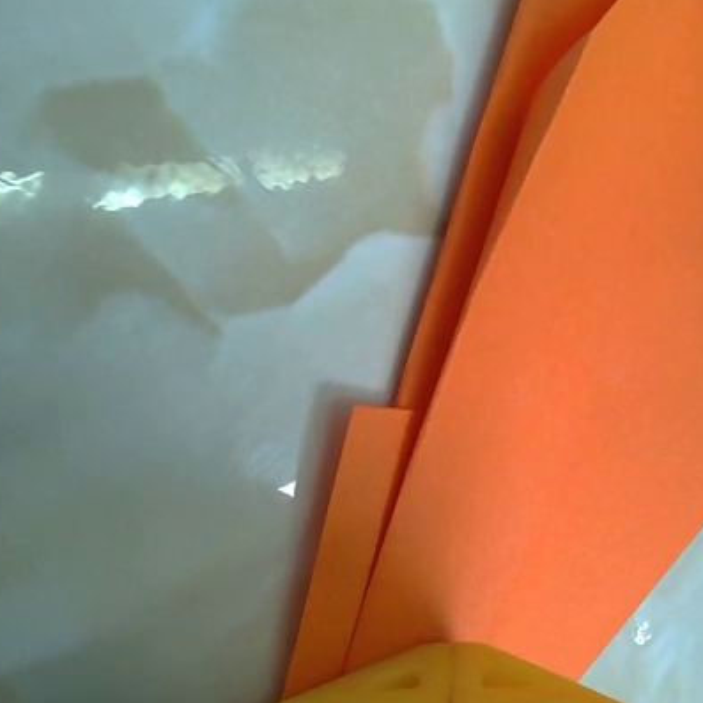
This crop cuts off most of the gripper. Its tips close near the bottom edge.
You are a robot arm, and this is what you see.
### Which way is the orange sheet seen at (x=590, y=420) from the fingertips, left or right, and how far in cm?
Right: 2.0 centimeters

### How deep is the orange sheet seen at (x=590, y=420) relative to the fingertips, in the gripper's pointing direction in cm?
2.2 centimeters

